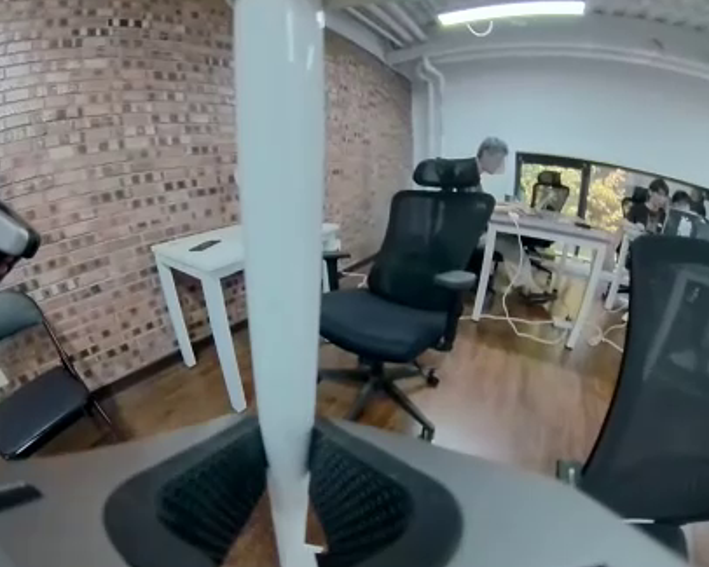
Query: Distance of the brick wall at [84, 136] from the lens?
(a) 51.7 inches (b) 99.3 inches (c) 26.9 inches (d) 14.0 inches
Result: c
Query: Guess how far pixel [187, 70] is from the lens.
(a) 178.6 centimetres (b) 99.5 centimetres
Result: b
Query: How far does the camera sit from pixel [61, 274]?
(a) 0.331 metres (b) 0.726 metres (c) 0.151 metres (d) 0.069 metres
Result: b
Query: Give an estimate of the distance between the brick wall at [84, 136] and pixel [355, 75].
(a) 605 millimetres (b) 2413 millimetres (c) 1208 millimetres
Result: b
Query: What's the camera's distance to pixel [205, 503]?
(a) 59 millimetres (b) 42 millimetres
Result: a
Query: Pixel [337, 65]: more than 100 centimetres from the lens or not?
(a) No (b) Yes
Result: b
